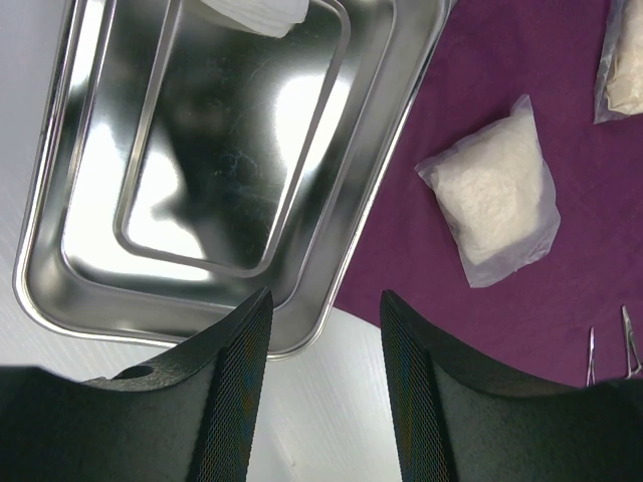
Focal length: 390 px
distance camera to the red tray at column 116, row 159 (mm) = Not in view.
the surface at column 26, row 286 distance from lens (mm) = 178
steel tray position in the image = column 201, row 151
the surface at column 201, row 328 z-depth (mm) = 231
